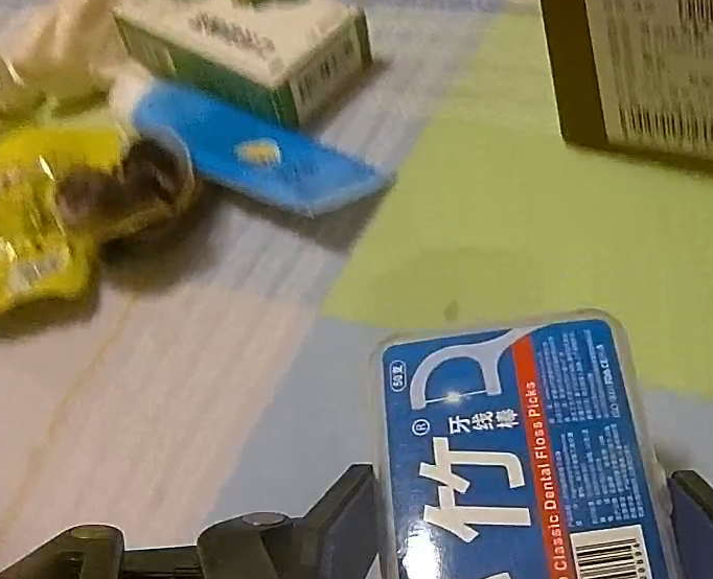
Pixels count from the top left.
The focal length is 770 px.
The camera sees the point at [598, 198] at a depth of 257 mm.
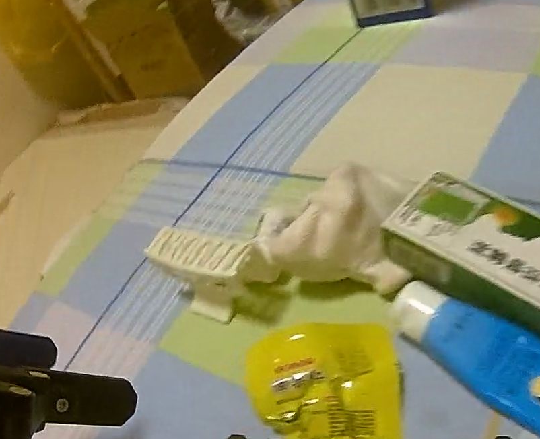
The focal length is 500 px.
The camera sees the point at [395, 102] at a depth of 431 mm.
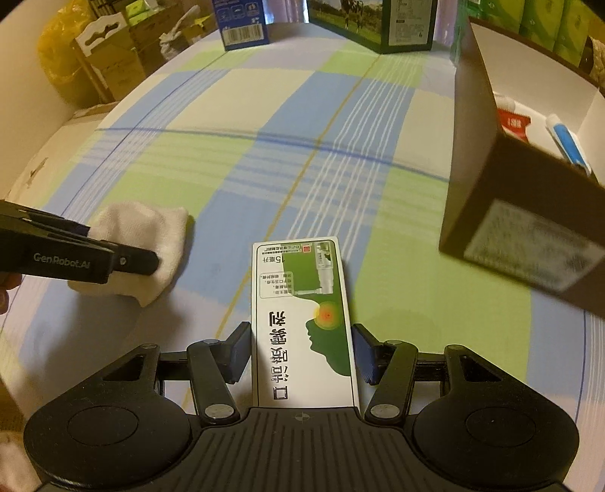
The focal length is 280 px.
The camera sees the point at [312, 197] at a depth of 237 mm.
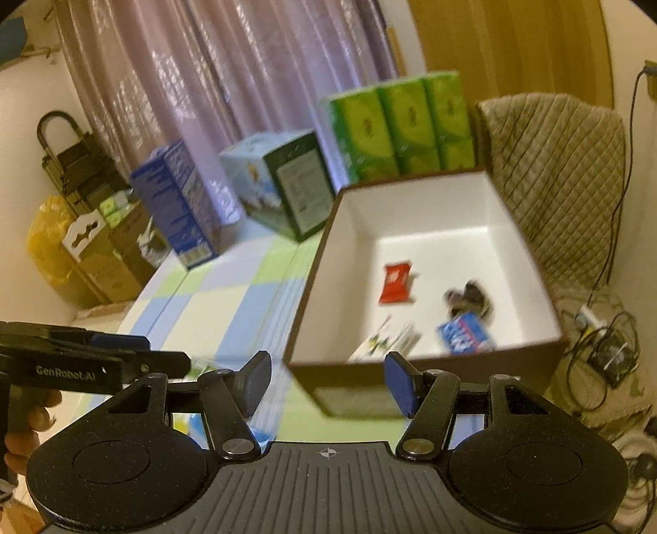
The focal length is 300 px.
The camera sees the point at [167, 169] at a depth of 547 mm.
